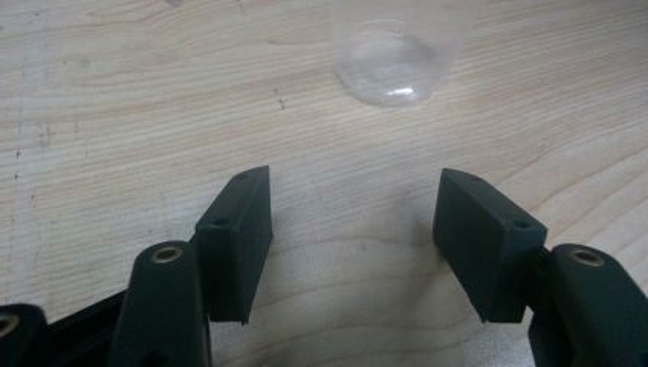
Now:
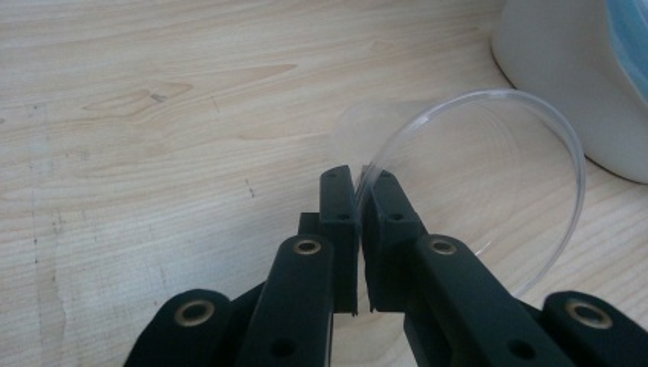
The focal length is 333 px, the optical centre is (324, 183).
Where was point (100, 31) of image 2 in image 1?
out of view
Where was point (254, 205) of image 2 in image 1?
[284, 119]
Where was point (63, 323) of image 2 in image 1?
[37, 249]
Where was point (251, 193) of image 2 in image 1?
[281, 104]
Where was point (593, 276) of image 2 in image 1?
out of view
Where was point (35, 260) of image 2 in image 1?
[15, 175]
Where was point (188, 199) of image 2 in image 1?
[201, 111]
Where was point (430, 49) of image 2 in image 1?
out of view
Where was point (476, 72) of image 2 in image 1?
out of view
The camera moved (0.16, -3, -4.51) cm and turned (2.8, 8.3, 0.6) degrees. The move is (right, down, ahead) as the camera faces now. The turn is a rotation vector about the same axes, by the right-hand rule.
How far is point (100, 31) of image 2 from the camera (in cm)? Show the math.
In image 1: out of view, so can't triangulate
Estimated depth: about 22.9 cm
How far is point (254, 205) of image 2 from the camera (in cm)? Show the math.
In image 1: (284, 119)
Lens distortion: small
Corrected for the turn = (284, 119) rotated by (-2.8, -8.3, -0.6) degrees = (234, 135)
Disparity in y = 135 - 205 = -70 px
Pixels from centre = 135 - 183 = -48 px
Depth = (focal length * move down - pixels from centre * move ahead) / disparity = (333 * (-3) - (-48) * (-4.51)) / (-70) = (-999 - 216.48) / (-70) = -1215.48 / (-70) = 17.4 cm
